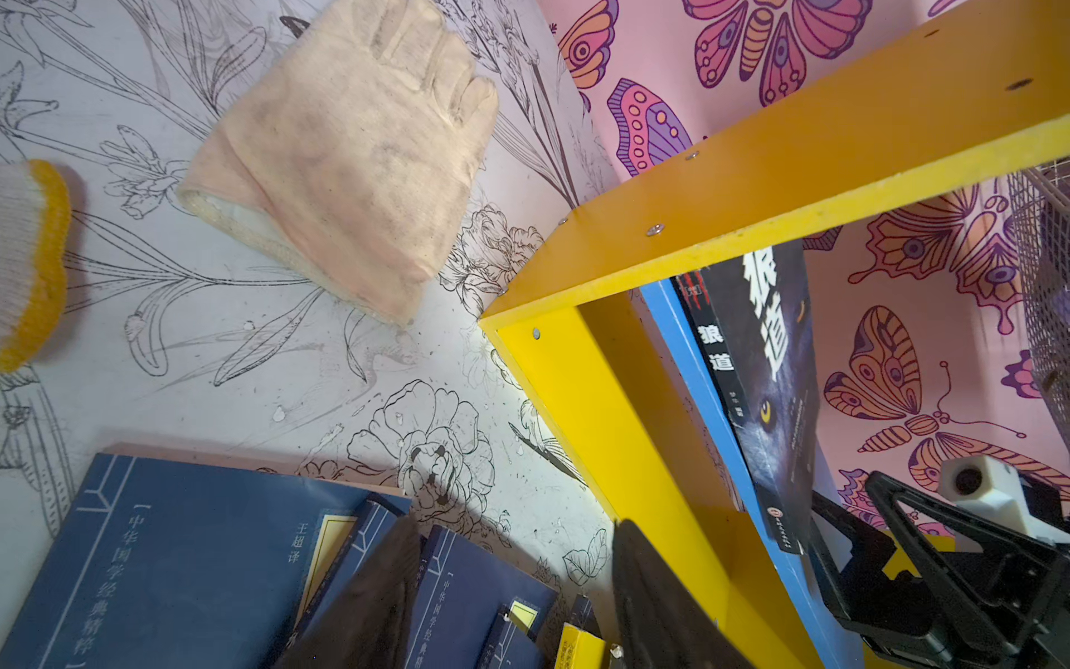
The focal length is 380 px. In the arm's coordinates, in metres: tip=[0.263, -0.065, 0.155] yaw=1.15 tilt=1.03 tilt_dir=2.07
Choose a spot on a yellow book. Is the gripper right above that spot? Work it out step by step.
Yellow book: pixel (585, 642)
Going straight down, the gripper lands at: (316, 495)
Gap right in the image ≈ 0.165 m
Gap up in the image ≈ -0.094 m
Image right, in the arm's axes = (cos(yaw), sin(yaw)) = (cos(1.15), sin(1.15)) = (0.408, 0.913)
Image up, in the arm's axes = (-sin(yaw), cos(yaw)) = (-0.913, 0.408)
Move = gap right × image right + gap up × image up = 0.165 × (0.408, 0.913) + (-0.094) × (-0.913, 0.408) = (0.153, 0.112) m
New position = tip + move = (0.263, -0.065) + (0.153, 0.112) = (0.416, 0.047) m
Distance to move = √(0.153² + 0.112²) = 0.190 m
Lined up (within 0.02 m)? 0.190 ≥ 0.02, so no
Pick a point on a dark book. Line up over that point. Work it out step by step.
Dark book: pixel (173, 581)
Going straight down, the gripper lands at: (316, 495)
Gap right in the image ≈ -0.048 m
Gap up in the image ≈ -0.026 m
Image right, in the arm's axes = (cos(yaw), sin(yaw)) = (cos(1.15), sin(1.15)) = (0.408, 0.913)
Image up, in the arm's axes = (-sin(yaw), cos(yaw)) = (-0.913, 0.408)
Move = gap right × image right + gap up × image up = -0.048 × (0.408, 0.913) + (-0.026) × (-0.913, 0.408) = (0.004, -0.054) m
New position = tip + move = (0.263, -0.065) + (0.004, -0.054) = (0.267, -0.119) m
Distance to move = √(0.004² + (-0.054)²) = 0.054 m
Lined up already (within 0.02 m)? 0.054 ≥ 0.02, so no
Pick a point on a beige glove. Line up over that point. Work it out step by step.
Beige glove: pixel (332, 170)
Going straight down, the gripper lands at: (316, 495)
Gap right in the image ≈ -0.012 m (as if seen from straight overhead; perspective puts the point's pixel right of the landing spot)
Gap up in the image ≈ 0.170 m
Image right, in the arm's axes = (cos(yaw), sin(yaw)) = (cos(1.15), sin(1.15)) = (0.408, 0.913)
Image up, in the arm's axes = (-sin(yaw), cos(yaw)) = (-0.913, 0.408)
Move = gap right × image right + gap up × image up = -0.012 × (0.408, 0.913) + 0.170 × (-0.913, 0.408) = (-0.160, 0.058) m
New position = tip + move = (0.263, -0.065) + (-0.160, 0.058) = (0.103, -0.007) m
Distance to move = √((-0.160)² + 0.058²) = 0.170 m
Lined up already (within 0.02 m)? 0.170 ≥ 0.02, so no
